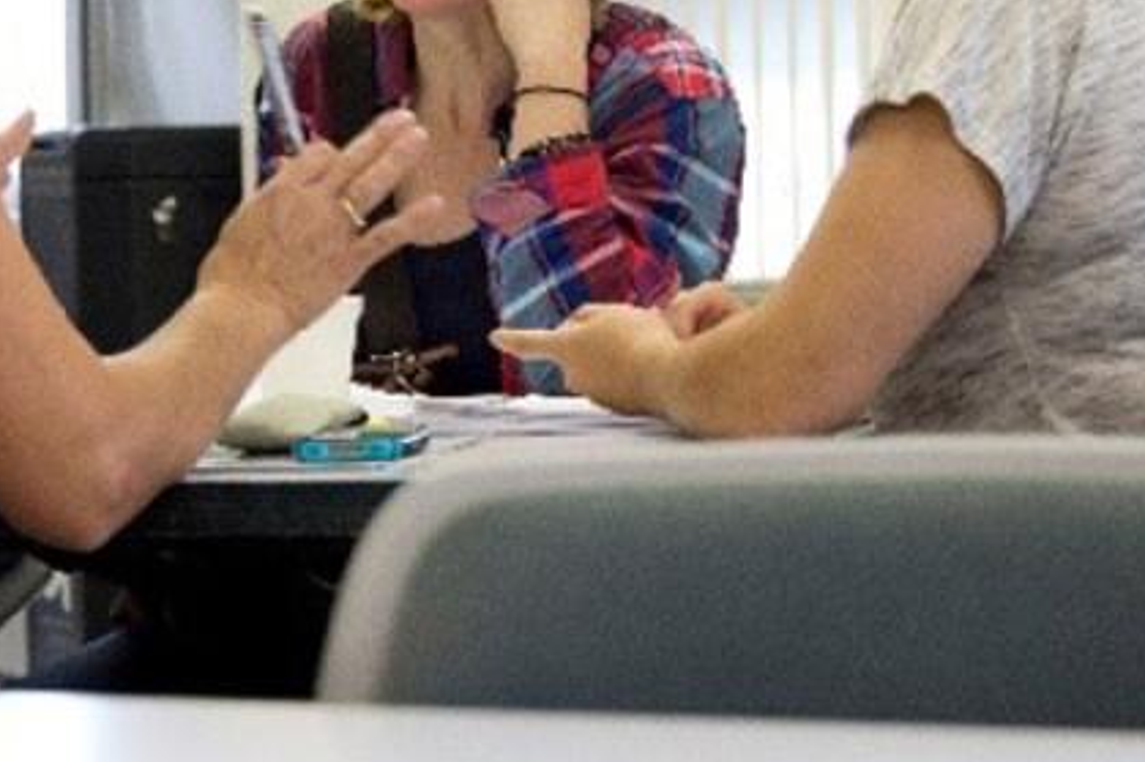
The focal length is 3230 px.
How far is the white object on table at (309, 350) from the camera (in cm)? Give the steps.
Edge pixels: (241, 404), (362, 301)
Real span parallel to the image plane: about 12.0 cm
Span in the image = sqrt((362 - 241)^2 + (404 - 301)^2) = 159 px
Distance from the camera = focal length * real span / span in the image = 3230 * 12.0 / 159 = 243.8 cm
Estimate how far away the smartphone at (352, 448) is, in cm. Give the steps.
Edge pixels: (292, 447), (427, 445)
Real span parallel to the image plane: about 9.0 cm
Span in the image = sqrt((427 - 292)^2 + (447 - 445)^2) = 135 px
Distance from the camera = focal length * real span / span in the image = 3230 * 9.0 / 135 = 215.3 cm
